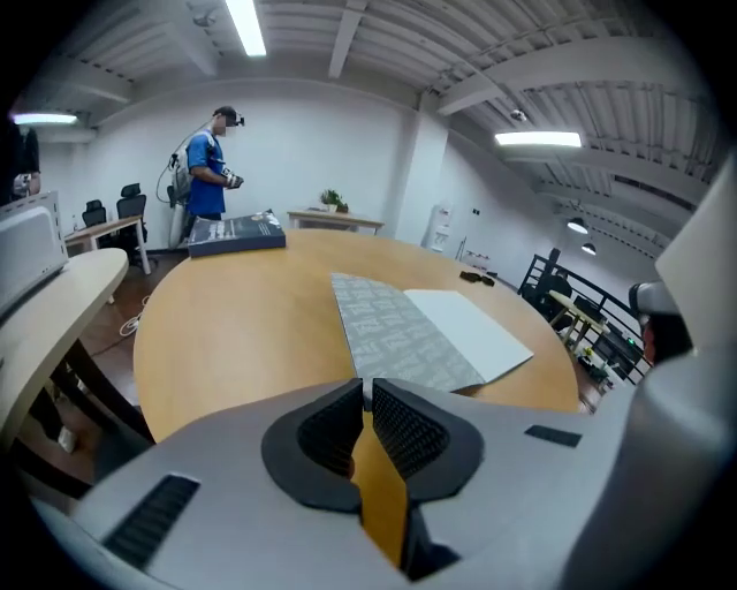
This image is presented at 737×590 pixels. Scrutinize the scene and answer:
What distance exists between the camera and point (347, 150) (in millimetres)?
2056

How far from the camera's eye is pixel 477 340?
23.5 cm

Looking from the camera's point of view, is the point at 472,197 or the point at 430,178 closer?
the point at 430,178

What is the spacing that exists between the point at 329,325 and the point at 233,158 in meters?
2.96

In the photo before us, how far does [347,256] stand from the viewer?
486mm

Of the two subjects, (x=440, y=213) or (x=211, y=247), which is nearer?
(x=211, y=247)

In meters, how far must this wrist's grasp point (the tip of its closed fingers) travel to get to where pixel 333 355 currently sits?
0.08

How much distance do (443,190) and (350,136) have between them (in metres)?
1.85

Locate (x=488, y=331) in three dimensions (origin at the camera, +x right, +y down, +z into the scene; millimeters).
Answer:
(205, 63, 264)

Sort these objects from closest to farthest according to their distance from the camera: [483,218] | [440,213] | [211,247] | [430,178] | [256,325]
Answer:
1. [256,325]
2. [211,247]
3. [430,178]
4. [440,213]
5. [483,218]

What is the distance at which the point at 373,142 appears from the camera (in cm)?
207.7

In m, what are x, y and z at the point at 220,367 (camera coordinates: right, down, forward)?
(-0.141, 0.069, 0.128)

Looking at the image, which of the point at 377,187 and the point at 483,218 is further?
the point at 483,218

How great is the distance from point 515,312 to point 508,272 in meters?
5.45

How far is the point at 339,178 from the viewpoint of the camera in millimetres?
2243

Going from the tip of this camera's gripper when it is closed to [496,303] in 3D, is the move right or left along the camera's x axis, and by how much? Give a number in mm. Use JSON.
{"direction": "right", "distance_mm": 322}

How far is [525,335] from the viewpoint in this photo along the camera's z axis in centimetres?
27.6

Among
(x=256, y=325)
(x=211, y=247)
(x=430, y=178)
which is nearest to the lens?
(x=256, y=325)

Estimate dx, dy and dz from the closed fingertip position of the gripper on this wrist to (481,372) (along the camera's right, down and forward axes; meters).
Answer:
(0.126, 0.041, 0.068)

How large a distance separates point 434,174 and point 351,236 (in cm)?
253.4

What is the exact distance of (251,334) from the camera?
0.17m

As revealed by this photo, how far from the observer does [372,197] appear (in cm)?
253.3

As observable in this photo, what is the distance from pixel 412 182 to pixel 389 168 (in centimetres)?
42.7

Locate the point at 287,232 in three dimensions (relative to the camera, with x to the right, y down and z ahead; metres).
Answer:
(-0.335, -0.254, 0.645)

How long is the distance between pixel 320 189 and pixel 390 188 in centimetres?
109.7

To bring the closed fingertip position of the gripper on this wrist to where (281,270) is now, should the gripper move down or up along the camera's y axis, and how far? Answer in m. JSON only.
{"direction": "up", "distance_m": 0.103}

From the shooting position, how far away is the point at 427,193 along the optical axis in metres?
2.49
